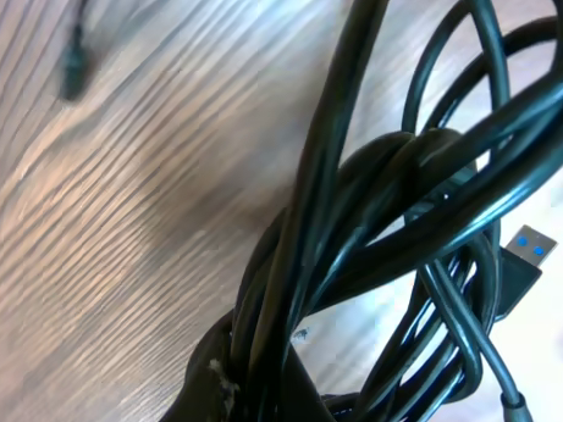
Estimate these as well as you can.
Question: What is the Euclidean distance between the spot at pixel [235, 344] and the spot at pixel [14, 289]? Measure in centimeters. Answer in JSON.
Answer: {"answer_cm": 17.9}

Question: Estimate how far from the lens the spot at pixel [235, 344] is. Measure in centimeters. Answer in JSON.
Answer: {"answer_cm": 8.2}

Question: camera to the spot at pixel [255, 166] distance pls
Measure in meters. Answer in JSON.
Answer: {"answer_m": 0.183}

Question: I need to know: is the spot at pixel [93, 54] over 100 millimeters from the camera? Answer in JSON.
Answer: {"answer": true}

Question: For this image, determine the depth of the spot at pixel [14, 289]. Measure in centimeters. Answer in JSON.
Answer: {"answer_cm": 20.1}

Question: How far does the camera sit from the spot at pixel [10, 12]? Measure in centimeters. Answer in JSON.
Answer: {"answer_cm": 15.5}

